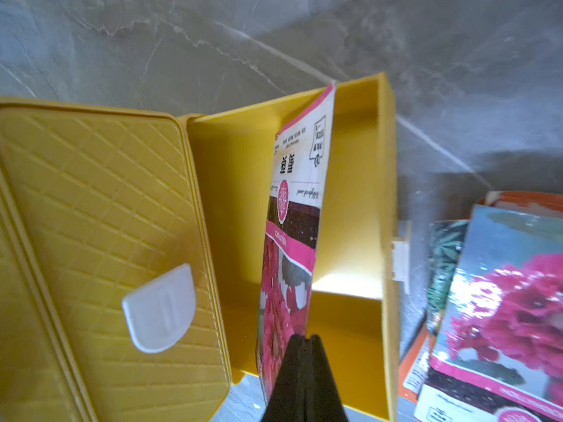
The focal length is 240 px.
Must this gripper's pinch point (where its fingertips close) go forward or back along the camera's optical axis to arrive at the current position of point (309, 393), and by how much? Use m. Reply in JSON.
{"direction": "back", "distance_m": 0.030}

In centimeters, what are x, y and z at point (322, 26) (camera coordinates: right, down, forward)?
(2.9, -11.8, 16.1)

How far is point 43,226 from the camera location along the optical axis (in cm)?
9.5

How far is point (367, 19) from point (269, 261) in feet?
0.505

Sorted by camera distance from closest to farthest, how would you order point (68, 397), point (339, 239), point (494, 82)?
point (68, 397)
point (494, 82)
point (339, 239)

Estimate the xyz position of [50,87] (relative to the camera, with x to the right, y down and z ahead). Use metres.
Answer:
(-0.319, -0.160, 0.352)

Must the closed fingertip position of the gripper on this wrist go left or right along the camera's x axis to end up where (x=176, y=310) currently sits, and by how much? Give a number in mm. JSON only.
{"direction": "left", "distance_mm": 63}

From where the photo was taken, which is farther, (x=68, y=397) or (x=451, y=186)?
(x=451, y=186)

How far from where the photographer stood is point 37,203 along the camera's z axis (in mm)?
94

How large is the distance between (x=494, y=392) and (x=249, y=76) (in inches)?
10.93

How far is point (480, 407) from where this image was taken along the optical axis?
15.5 cm

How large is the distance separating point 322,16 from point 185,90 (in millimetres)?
142

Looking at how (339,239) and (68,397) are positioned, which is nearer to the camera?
(68,397)

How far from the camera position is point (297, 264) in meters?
0.105

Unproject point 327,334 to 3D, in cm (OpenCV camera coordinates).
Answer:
(4.2, 10.4, 21.0)

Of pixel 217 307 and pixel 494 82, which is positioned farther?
pixel 217 307

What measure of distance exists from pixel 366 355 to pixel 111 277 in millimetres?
183

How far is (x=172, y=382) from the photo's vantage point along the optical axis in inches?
5.58

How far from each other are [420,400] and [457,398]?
0.089ft

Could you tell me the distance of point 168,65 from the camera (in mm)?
238

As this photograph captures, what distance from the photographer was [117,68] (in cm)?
27.5

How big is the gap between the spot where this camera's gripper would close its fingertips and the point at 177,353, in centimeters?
8.8

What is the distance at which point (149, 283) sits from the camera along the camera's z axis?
0.122 m

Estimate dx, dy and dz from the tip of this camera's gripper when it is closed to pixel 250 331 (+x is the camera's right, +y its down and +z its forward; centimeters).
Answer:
(-3.6, 5.8, 13.6)

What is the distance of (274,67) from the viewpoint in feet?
0.607

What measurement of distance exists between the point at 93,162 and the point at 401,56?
0.174m

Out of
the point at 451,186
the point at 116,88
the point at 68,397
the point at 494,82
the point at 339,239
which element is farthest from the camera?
the point at 116,88
